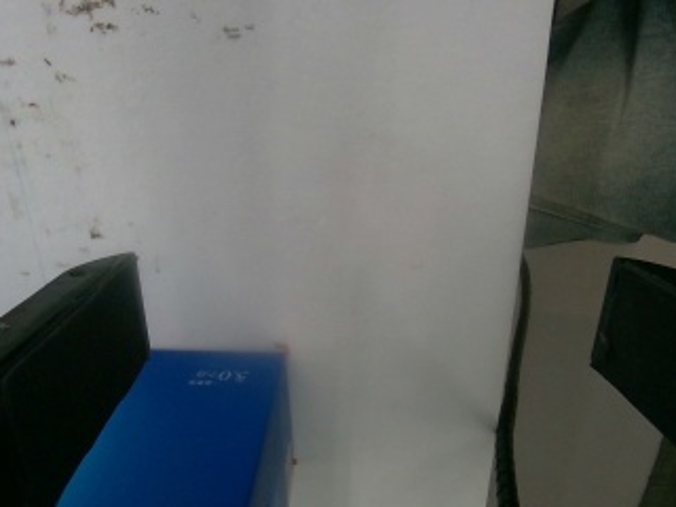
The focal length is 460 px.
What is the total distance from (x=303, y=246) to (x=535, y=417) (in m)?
1.067

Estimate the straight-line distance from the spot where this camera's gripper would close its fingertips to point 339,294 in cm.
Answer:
17.2

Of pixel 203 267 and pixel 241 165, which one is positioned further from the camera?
pixel 203 267

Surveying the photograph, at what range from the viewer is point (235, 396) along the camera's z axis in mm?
256

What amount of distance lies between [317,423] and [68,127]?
244mm

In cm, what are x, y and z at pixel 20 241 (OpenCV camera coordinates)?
(-19.8, -0.7, 27.8)

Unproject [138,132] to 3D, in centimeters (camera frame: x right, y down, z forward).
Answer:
(-11.2, -6.8, 25.3)

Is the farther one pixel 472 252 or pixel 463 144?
pixel 472 252

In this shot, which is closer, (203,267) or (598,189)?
(203,267)

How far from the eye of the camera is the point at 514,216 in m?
0.266

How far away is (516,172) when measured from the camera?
0.843 feet

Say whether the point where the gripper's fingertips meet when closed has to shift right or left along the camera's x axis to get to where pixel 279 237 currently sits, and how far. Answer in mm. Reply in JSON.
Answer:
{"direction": "left", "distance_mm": 41}

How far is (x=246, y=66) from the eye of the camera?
0.789 ft

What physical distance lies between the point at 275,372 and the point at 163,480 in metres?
0.092

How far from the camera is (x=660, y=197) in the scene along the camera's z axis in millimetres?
362

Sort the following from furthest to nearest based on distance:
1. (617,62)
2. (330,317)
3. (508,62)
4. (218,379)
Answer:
(617,62) → (330,317) → (218,379) → (508,62)

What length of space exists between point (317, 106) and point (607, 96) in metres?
0.244

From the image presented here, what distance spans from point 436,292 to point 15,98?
26.6cm

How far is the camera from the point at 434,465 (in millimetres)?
329

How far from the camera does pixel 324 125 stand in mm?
251

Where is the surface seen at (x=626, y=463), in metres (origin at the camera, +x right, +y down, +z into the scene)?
(0.724, 0.529, 1.166)

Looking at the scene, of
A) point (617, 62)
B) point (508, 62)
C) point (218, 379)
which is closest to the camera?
point (508, 62)

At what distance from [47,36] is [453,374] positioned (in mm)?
308

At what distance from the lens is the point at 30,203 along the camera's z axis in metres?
0.269

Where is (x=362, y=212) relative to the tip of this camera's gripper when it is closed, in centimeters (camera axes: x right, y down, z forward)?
(0.8, -3.1, 15.3)

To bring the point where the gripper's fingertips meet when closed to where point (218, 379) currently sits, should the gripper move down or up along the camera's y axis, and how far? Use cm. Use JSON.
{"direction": "down", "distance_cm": 6.7}

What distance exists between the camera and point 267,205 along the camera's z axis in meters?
0.267
